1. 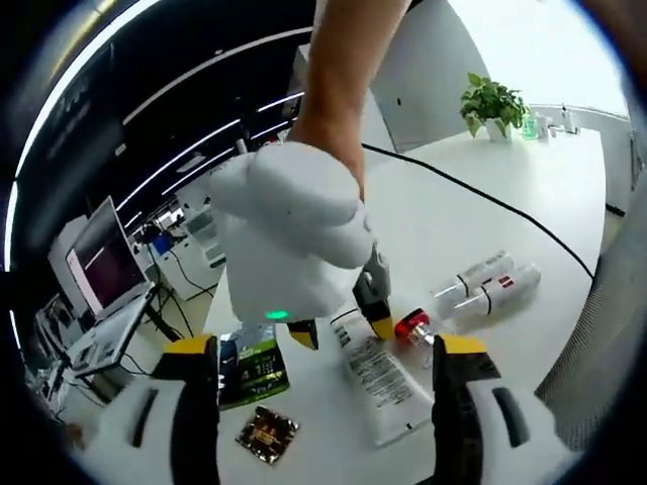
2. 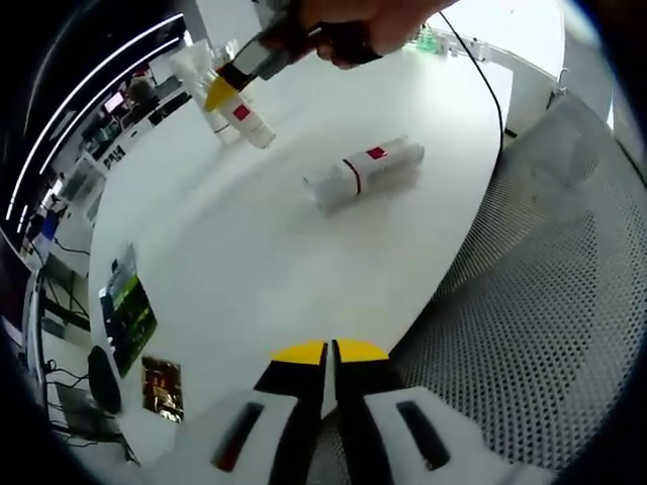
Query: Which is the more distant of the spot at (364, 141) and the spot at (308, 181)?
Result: The spot at (364, 141).
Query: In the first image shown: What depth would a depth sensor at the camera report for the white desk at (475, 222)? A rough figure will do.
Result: 32 cm.
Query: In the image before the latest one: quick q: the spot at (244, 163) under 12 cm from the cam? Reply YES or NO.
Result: YES.
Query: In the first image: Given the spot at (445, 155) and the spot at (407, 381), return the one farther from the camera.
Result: The spot at (445, 155).
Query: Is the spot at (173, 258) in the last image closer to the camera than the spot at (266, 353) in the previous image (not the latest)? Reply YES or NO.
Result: YES.
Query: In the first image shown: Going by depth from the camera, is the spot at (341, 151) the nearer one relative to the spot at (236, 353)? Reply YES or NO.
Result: YES.
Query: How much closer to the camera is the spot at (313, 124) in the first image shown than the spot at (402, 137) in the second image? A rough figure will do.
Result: 5 cm.
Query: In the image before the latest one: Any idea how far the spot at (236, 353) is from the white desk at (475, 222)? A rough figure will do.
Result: 46 cm.
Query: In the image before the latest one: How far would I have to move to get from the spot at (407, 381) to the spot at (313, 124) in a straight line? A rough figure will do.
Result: 23 cm.
